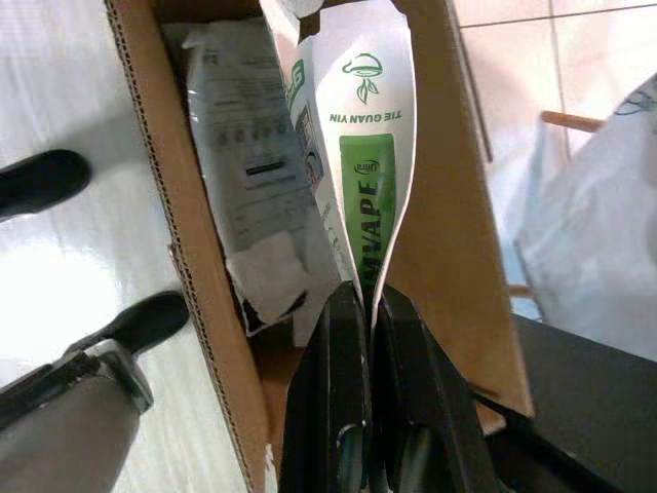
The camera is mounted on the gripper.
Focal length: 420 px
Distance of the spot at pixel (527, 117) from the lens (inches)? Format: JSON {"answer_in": 30.7}
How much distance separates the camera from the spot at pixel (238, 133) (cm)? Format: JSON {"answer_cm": 37.4}
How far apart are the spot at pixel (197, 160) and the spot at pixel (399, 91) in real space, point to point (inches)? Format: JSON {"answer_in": 9.4}
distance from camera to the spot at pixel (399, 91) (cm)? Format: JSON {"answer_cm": 12.6}
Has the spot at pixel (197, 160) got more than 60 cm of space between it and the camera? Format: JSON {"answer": false}
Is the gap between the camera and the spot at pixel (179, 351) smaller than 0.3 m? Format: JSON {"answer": false}
